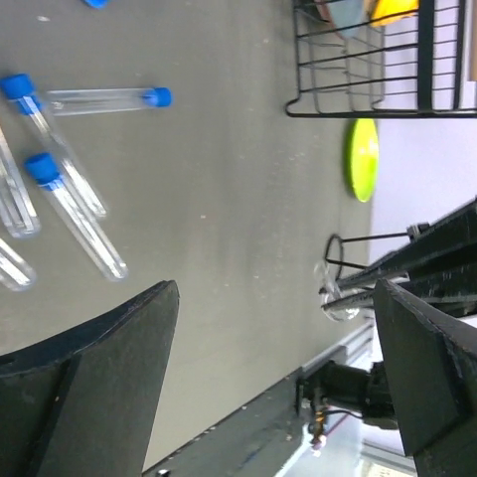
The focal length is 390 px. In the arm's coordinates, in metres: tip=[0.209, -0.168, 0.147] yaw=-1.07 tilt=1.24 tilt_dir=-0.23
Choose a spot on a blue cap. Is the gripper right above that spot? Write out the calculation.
Blue cap: pixel (157, 96)
Going straight down, the gripper lands at: (57, 265)
Gap right in the image ~ 0.065 m
Gap up in the image ~ 0.102 m
Image right, in the arm's axes = (cos(yaw), sin(yaw)) = (cos(-1.07), sin(-1.07)) = (0.480, -0.877)
Image up, in the arm's axes = (-sin(yaw), cos(yaw)) = (0.877, 0.480)
Move = gap right * image right + gap up * image up = 0.065 * (0.480, -0.877) + 0.102 * (0.877, 0.480) = (0.121, -0.008) m
Target = tip + move = (0.209, -0.168) + (0.121, -0.008) = (0.330, -0.176) m
Length of the move = sqrt(0.121**2 + (-0.008)**2) = 0.121 m
Lined up (within 0.02 m)? 0.121 >= 0.02, so no
